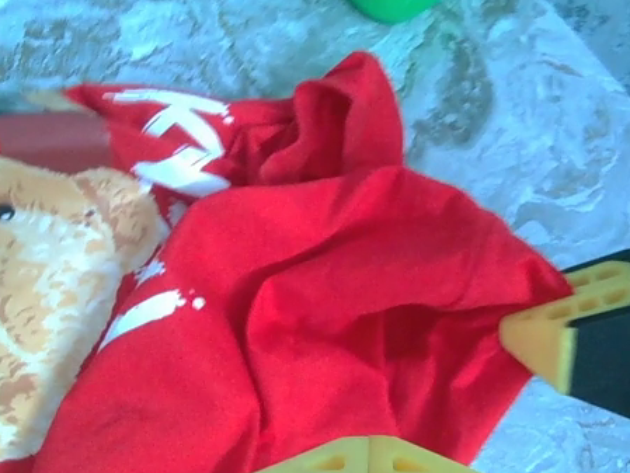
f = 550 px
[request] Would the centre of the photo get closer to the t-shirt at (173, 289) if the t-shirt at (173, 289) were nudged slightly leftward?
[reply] no
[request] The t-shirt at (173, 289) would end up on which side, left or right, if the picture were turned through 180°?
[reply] right
